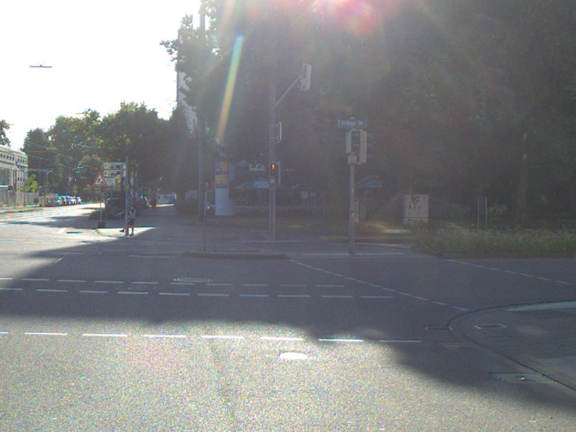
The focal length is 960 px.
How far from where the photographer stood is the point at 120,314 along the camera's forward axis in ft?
43.4

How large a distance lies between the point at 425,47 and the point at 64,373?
120ft

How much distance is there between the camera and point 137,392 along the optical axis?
310 inches

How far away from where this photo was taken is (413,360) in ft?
33.3

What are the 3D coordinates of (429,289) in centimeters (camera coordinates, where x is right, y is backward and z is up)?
(256, -1781, -126)

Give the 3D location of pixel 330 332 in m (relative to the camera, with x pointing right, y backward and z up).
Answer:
(0.51, -12.01, -1.38)

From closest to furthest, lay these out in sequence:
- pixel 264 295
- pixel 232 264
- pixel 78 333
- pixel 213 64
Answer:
pixel 78 333 < pixel 264 295 < pixel 232 264 < pixel 213 64

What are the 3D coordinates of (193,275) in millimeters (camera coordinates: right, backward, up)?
(-1943, -19726, -1165)

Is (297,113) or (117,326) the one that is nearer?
(117,326)

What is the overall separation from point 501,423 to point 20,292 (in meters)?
10.2

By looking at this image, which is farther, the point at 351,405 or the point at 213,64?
the point at 213,64

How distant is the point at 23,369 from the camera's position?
28.5ft

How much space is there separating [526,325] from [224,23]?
39.2 metres

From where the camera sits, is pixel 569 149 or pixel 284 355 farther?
pixel 569 149

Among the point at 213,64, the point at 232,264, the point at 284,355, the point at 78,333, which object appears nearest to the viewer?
the point at 284,355

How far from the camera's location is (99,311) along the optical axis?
1352cm

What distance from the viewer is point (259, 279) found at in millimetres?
19001

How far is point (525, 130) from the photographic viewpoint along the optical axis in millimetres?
44039

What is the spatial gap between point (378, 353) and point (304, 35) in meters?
39.0

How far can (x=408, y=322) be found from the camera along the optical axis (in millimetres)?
13344

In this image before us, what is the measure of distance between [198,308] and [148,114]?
62.0 m

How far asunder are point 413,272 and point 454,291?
11.5 ft

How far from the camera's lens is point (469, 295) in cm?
1683
